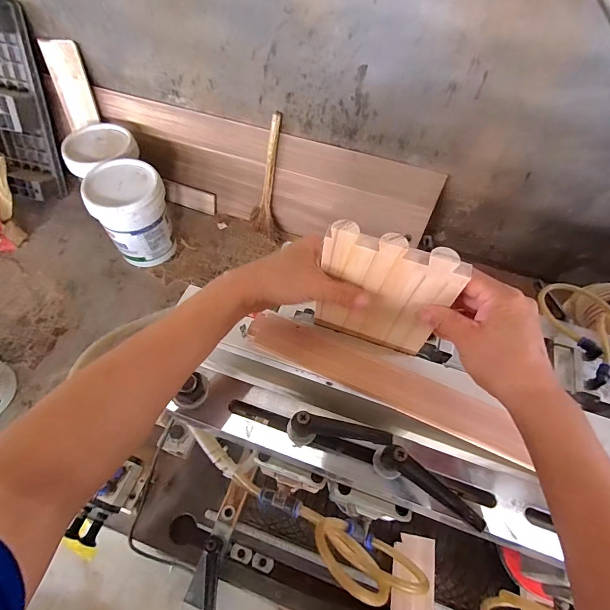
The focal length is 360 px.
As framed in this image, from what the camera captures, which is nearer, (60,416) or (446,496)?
(60,416)

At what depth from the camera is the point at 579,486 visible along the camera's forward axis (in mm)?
228

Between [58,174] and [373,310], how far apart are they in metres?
2.038

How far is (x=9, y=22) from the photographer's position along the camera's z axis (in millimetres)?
1471

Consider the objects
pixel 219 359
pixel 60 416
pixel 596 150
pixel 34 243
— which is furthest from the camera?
pixel 34 243

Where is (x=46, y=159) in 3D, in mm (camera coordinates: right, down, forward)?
(-1254, -699, 1766)

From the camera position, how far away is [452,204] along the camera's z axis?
63.20 inches

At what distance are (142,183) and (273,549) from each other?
1388 millimetres

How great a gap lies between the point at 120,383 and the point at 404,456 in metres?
0.239

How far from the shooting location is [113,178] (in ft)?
4.546

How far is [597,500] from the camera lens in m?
0.221

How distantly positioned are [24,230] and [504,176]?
2.150 meters

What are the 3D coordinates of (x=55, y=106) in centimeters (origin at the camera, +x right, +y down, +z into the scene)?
(-114.3, -90.1, 167.7)

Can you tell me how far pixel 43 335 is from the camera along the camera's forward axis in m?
1.488

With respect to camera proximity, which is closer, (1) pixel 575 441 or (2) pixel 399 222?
(1) pixel 575 441

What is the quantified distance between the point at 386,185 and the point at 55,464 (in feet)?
5.421

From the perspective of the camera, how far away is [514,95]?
1.234 meters

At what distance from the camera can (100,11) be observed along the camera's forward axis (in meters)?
1.464

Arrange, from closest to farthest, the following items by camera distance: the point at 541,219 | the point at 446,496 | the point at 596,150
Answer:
the point at 446,496, the point at 596,150, the point at 541,219

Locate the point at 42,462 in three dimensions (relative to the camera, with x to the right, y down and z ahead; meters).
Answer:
(-0.163, 0.098, 0.217)

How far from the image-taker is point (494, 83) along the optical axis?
3.974 ft

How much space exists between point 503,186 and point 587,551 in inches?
60.83

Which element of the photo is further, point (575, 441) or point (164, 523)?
point (164, 523)
